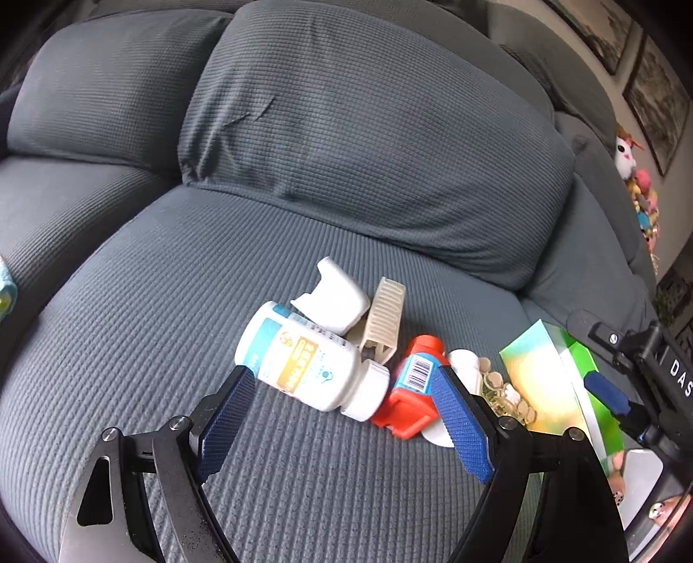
the depth at point x=309, y=156 (mm)?
Point x=309, y=156 sits about 314 mm away.

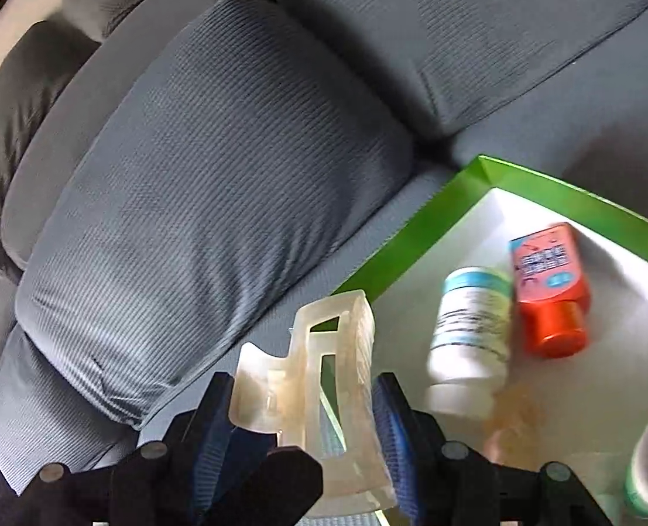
the depth at point x=252, y=61 (mm)?
Point x=252, y=61 sits about 352 mm away.

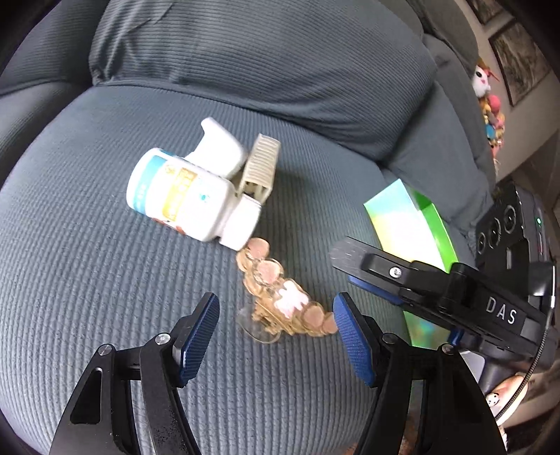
the depth at point x=453, y=210 (mm)?
Point x=453, y=210 sits about 716 mm away.

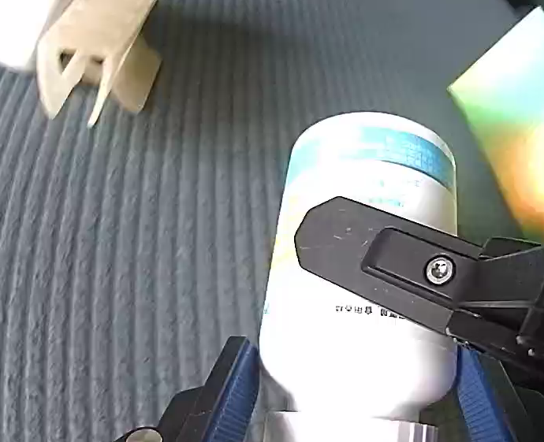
the depth at point x=198, y=427 (mm)?
Point x=198, y=427 sits about 84 mm away.

